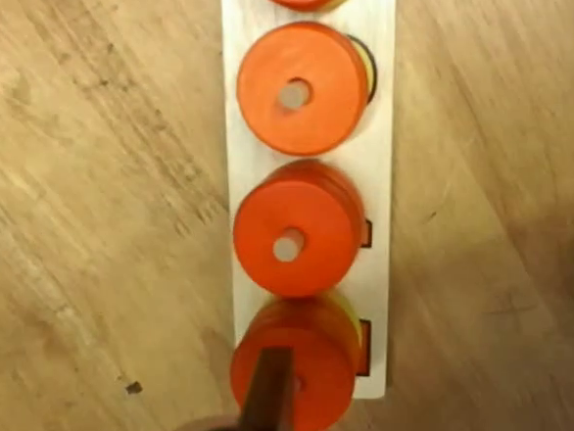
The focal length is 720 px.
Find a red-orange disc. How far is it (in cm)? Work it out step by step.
Location: (325, 380)
Endpoints: (247, 332), (354, 387)
Size in pixels = √((354 − 247)² + (387 − 332)²) = 120 px
True size ≈ 3.5 cm
Distance from the camera = focal length × true size / size in pixels = 720 × 3.5 / 120 = 21.0 cm
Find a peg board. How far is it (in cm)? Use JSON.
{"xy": [378, 181], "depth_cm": 22.8}
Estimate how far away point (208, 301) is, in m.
0.258
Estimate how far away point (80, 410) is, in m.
0.277
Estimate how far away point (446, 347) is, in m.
0.256
